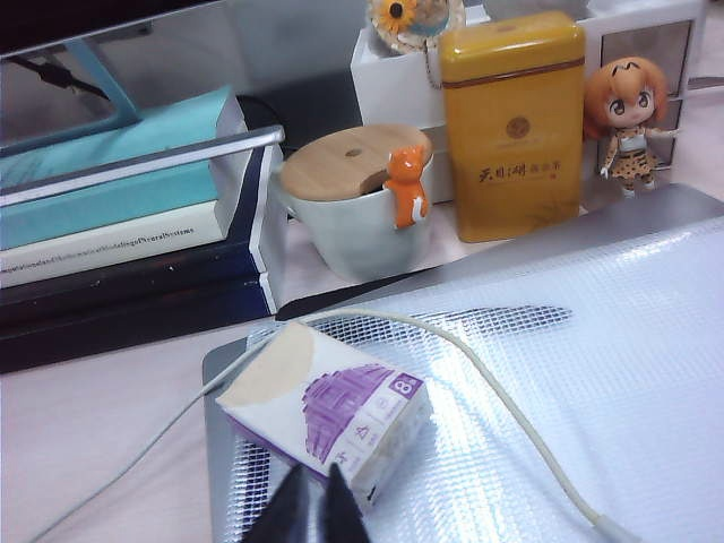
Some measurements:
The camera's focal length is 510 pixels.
Q1. Looking at this photo, what's the depth of the spot at pixel (x=543, y=312) (inches)? Just the number.
A1. 10.2

Q2. So how far away from us is the silver laptop lid at (x=634, y=341) in this picture (inches)? Just the number.
A2. 9.3

Q3. Which is closer to where the photo was taken from, the purple-and-white box at (x=329, y=413) or the lidded mug at (x=352, y=216)?
A3. purple-and-white box

Q4. depth of the spot at pixel (x=465, y=300)
In inches, please. Just the number.
A4. 10.9

Q5. Quick one: the spot at pixel (x=309, y=206) or the spot at pixel (x=325, y=372), which is farther out from the camera?
A5. spot at pixel (x=309, y=206)

Q6. I'd like to know which is nearer the camera: the spot at pixel (x=532, y=372) or the spot at pixel (x=5, y=436).
A6. spot at pixel (x=532, y=372)

Q7. Guess how far the spot at pixel (x=295, y=172) is from the lens. In inches, please. Just the number.
A7. 13.5

Q8. how far away is the silver laptop lid at (x=634, y=341) from the lidded mug at (x=352, y=216)
In inches, please. Just the number.
A8. 6.5

